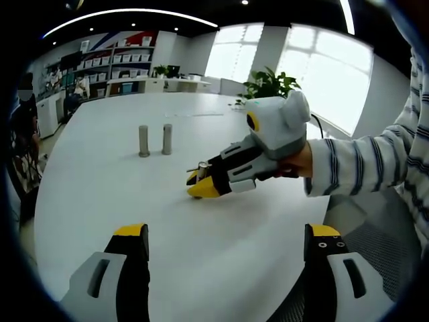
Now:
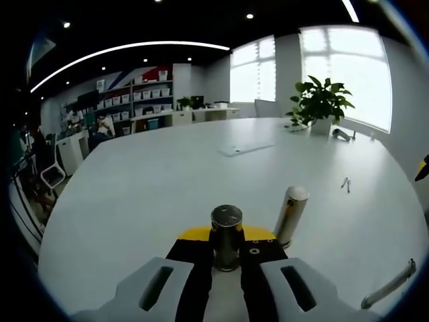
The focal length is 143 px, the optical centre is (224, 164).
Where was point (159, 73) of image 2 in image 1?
[143, 38]
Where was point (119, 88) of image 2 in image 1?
[101, 50]
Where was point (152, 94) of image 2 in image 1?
[132, 58]
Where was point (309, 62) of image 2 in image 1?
[288, 55]
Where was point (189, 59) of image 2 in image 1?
[176, 29]
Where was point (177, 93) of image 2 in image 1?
[156, 60]
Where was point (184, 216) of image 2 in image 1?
[131, 140]
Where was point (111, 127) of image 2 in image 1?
[87, 88]
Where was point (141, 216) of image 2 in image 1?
[112, 140]
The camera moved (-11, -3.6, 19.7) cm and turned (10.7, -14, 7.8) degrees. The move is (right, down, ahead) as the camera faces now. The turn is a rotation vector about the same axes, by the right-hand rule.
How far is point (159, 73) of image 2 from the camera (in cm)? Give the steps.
Match in image 1: (143, 38)
Lens distortion: too large to triangulate
Depth by eye ≈ 383.5 cm
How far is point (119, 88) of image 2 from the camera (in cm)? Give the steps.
Match in image 1: (101, 50)
Lens distortion: too large to triangulate
Depth by eye ≈ 326.4 cm
